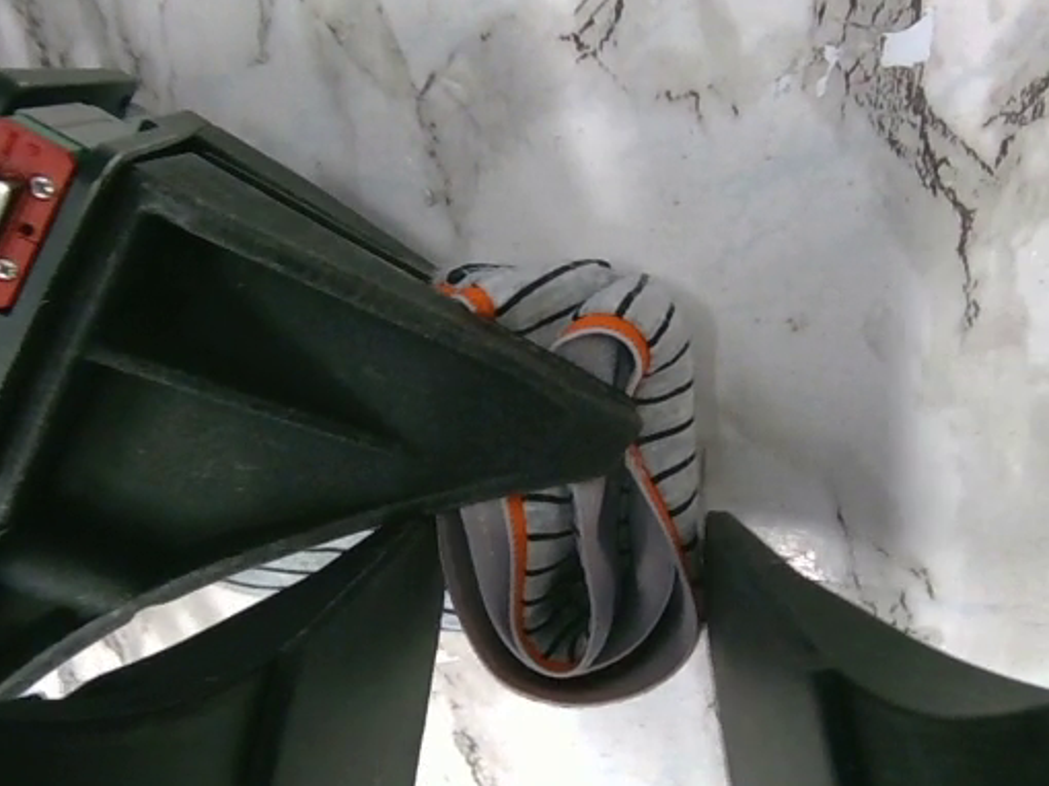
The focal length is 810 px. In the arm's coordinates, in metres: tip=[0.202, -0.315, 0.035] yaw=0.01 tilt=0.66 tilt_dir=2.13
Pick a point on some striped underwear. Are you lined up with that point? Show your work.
Striped underwear: pixel (572, 579)
Going straight down, the gripper lands at: (563, 531)
Gap right in the picture ≈ 0.004 m
Gap up in the picture ≈ -0.006 m
Picture right, in the arm's axes = (cos(yaw), sin(yaw)) = (cos(0.01), sin(0.01)) = (1.000, 0.010)
Picture up, in the arm's axes = (-sin(yaw), cos(yaw)) = (-0.010, 1.000)
Move = gap right * picture right + gap up * picture up = 0.004 * (1.000, 0.010) + (-0.006) * (-0.010, 1.000) = (0.004, -0.006) m
New position = tip + move = (0.202, -0.315) + (0.004, -0.006) = (0.206, -0.321) m
Distance to move = sqrt(0.004^2 + (-0.006)^2) = 0.007 m
Lined up (within 0.02 m)? 0.007 < 0.02, so yes
